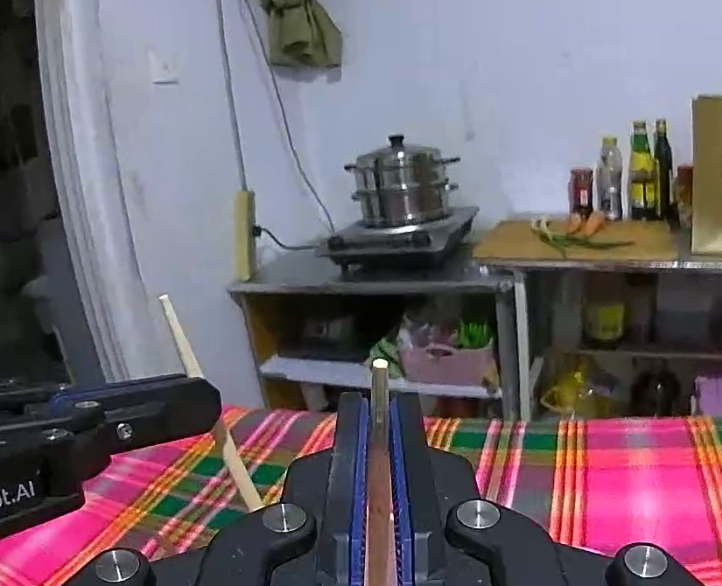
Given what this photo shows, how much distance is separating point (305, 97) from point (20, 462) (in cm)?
170.2

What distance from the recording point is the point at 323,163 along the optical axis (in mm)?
1705

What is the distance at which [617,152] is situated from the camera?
1.280 meters

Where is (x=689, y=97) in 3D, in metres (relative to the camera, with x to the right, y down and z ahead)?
(0.861, -0.508, 1.156)

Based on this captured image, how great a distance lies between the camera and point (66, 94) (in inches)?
40.33

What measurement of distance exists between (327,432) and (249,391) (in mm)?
920

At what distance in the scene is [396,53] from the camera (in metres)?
1.481

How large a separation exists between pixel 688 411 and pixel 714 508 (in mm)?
1073

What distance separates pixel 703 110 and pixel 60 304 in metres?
2.048

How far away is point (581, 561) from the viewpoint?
0.238ft

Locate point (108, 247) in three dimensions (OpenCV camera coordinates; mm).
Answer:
(-569, -100, 1121)

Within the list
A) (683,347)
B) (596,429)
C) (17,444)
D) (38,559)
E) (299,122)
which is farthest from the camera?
(299,122)

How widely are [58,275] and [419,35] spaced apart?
1.472 m

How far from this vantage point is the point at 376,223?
133.6 cm

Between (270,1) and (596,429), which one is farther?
(270,1)

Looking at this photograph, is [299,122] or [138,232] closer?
[138,232]

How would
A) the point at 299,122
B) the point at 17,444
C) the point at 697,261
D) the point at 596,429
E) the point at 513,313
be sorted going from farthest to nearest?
the point at 299,122 → the point at 513,313 → the point at 697,261 → the point at 596,429 → the point at 17,444

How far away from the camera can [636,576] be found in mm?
64

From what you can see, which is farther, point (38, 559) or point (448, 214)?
point (448, 214)

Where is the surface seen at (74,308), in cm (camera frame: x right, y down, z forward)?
(-101.6, 6.1, 172.4)

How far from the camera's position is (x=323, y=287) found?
1261 mm

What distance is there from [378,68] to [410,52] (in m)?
0.112

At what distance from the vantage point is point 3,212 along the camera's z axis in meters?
2.376
